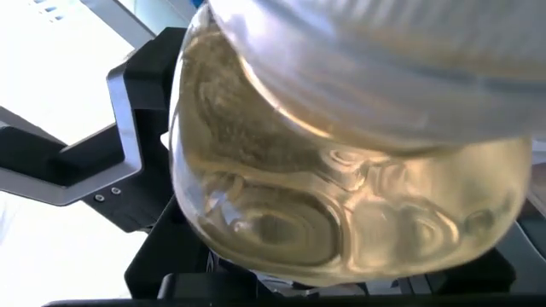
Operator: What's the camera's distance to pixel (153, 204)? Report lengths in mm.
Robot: 230
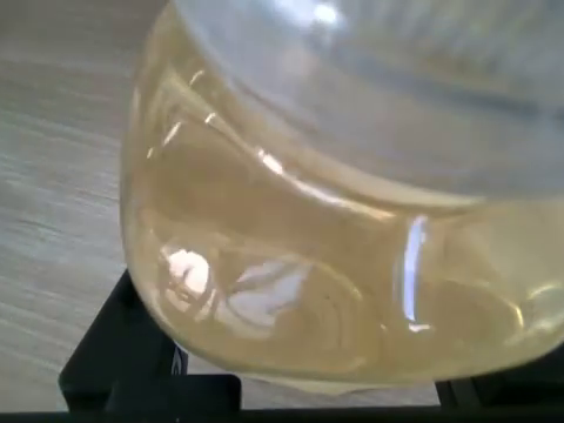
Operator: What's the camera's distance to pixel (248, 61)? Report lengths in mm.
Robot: 217
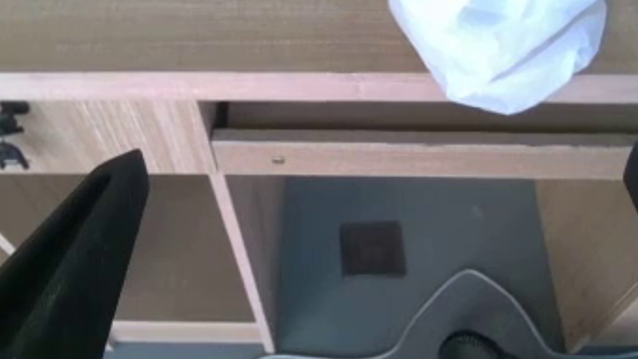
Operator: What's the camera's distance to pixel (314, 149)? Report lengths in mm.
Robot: 503
